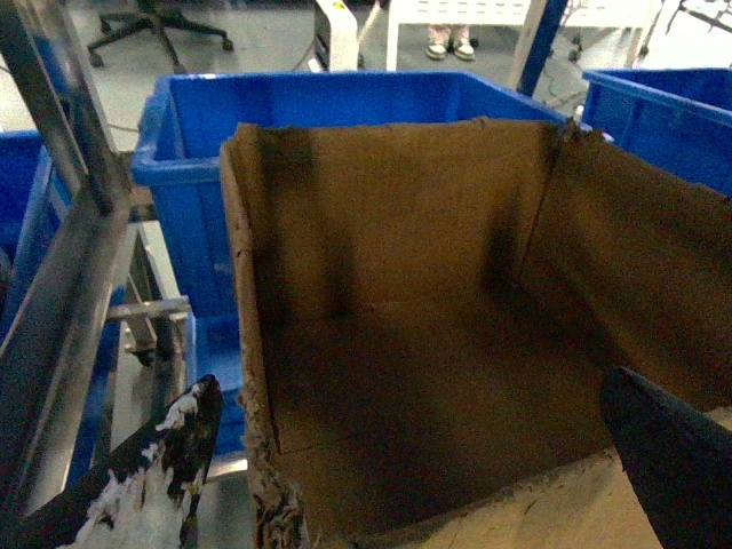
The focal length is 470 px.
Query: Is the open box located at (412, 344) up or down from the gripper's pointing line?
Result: down
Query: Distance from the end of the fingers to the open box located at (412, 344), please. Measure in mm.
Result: approx 352 mm
